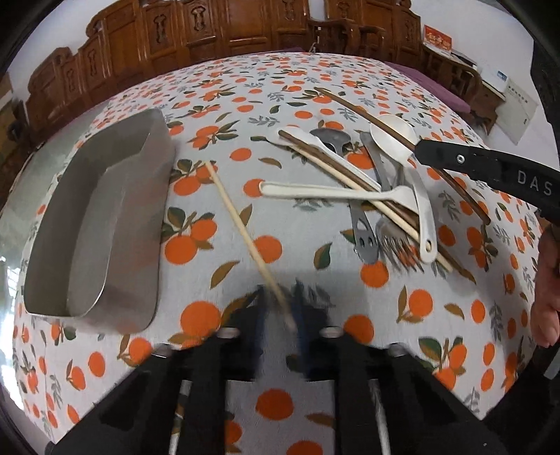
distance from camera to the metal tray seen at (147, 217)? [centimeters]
13.3 cm.

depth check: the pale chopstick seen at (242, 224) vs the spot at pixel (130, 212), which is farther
Probably the pale chopstick seen at (242, 224).

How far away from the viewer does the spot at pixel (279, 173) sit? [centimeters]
It's roughly 18.2 cm from the lens.

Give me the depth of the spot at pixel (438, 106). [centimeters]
Maybe 30.4 cm.

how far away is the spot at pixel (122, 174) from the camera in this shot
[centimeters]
Looks like 19.2 cm.

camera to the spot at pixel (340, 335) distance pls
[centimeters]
The camera is 7.8 cm from the spot at pixel (340, 335).

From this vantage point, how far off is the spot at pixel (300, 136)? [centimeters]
18.7 cm or so.

